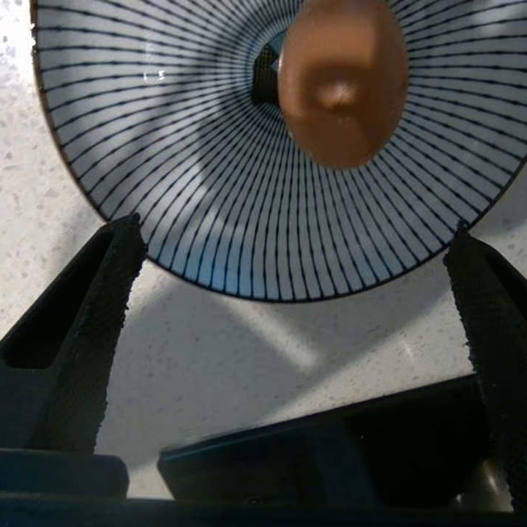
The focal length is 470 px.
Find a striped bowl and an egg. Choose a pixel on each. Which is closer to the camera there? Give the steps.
Striped bowl: pixel (219, 184), depth: about 19.7 cm
Egg: pixel (343, 88), depth: about 14.7 cm
Comparison: 14.7 < 19.7
Answer: egg
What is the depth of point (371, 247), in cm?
20.7
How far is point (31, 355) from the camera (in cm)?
8.4
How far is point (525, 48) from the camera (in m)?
0.172
